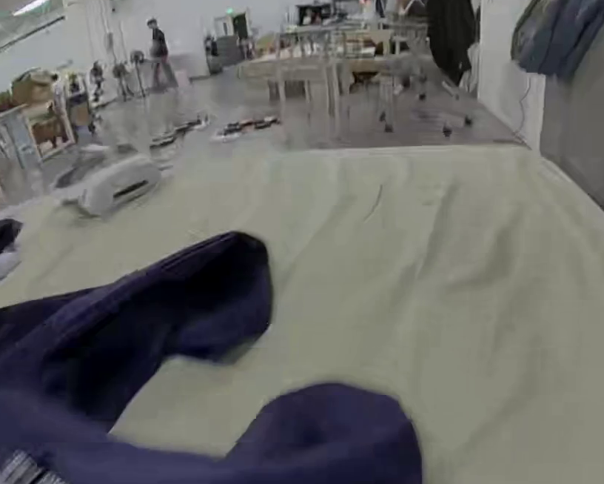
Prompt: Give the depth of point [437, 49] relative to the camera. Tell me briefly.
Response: The z-distance from the camera to point [437, 49] is 99.0 inches.

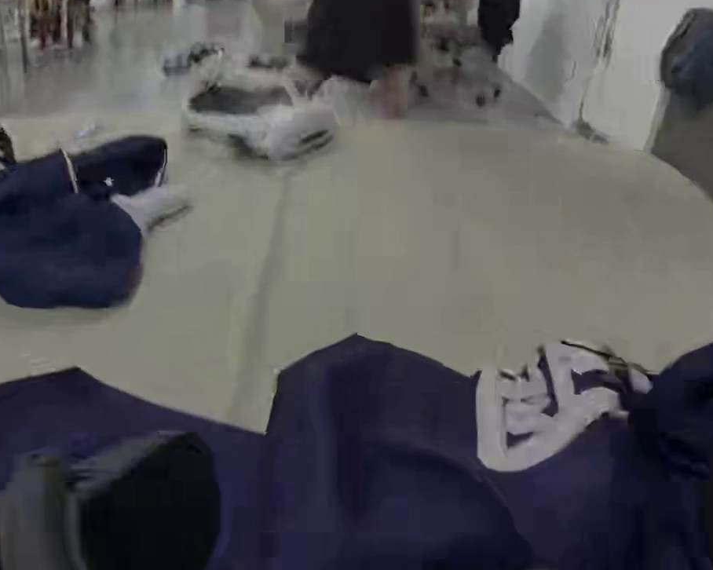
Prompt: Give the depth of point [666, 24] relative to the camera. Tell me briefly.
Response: The z-distance from the camera to point [666, 24] is 56.9 inches.

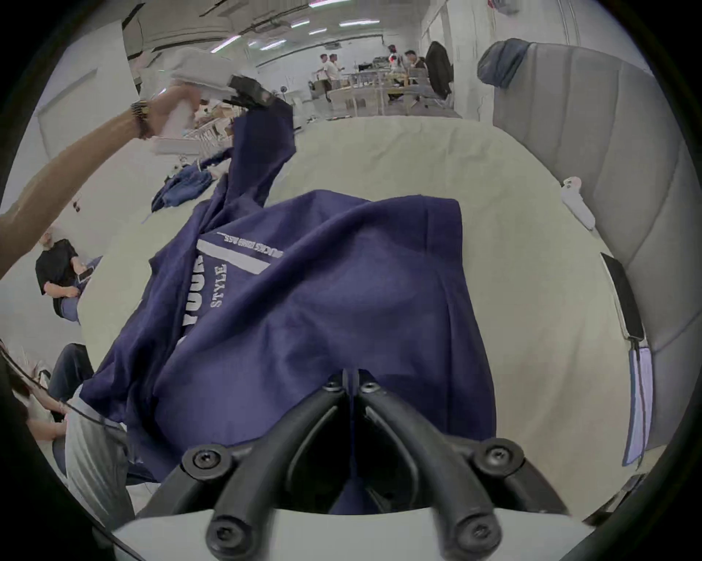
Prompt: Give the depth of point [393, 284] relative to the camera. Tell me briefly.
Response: The z-distance from the camera to point [393, 284] is 7.2 inches.

